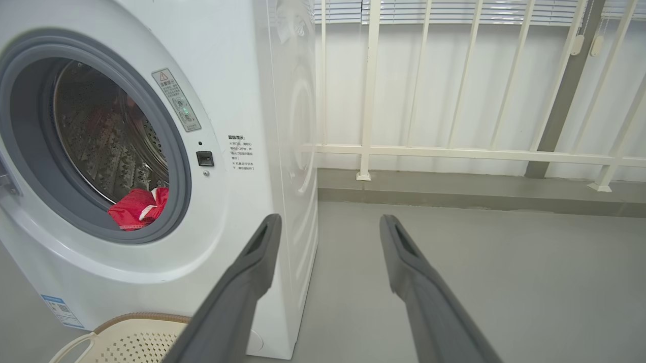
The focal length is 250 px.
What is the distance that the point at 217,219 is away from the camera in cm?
40.2

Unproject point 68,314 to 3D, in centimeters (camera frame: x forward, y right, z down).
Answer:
(54.9, -62.1, 32.2)

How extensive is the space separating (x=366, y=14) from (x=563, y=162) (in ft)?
3.971

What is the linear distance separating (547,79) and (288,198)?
1.460 meters

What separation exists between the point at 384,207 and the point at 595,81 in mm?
1177

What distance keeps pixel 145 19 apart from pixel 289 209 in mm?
327

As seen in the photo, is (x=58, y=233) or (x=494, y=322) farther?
(x=494, y=322)

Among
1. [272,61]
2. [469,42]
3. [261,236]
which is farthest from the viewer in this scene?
[469,42]

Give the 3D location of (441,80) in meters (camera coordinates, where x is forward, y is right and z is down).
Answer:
(1.230, 0.568, -0.484)

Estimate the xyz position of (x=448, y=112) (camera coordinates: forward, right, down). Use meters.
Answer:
(1.272, 0.630, -0.346)

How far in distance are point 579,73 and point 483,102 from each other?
0.453 metres

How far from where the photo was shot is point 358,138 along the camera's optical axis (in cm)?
136.3

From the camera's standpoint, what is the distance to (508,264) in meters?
0.832

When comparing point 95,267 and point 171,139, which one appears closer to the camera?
point 171,139

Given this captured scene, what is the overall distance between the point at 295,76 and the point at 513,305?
83.6 centimetres

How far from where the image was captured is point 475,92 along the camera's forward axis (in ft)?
4.020

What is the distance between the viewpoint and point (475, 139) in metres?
1.296

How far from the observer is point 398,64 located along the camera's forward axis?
1235 mm

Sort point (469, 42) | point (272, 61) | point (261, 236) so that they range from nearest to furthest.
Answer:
point (261, 236)
point (272, 61)
point (469, 42)

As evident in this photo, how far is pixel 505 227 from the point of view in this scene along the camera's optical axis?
1.042 metres

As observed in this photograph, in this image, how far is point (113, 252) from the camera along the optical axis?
1.538ft

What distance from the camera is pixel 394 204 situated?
124.4 centimetres

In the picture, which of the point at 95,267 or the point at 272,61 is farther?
the point at 95,267
